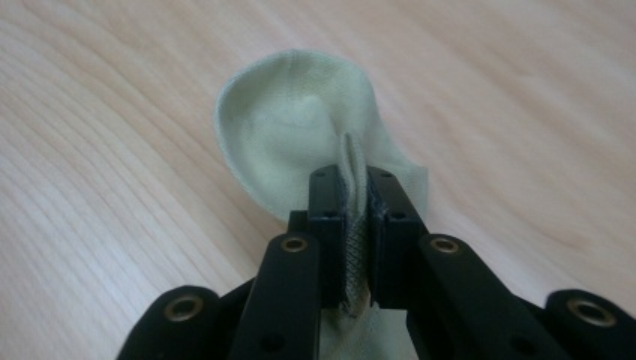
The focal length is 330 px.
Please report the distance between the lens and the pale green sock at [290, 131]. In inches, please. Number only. 4.3
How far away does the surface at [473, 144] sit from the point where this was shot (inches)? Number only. 6.4
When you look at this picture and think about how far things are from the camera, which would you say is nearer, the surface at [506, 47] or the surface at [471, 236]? surface at [471, 236]
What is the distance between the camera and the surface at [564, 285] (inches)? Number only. 5.7
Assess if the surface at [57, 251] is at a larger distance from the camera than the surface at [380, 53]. no
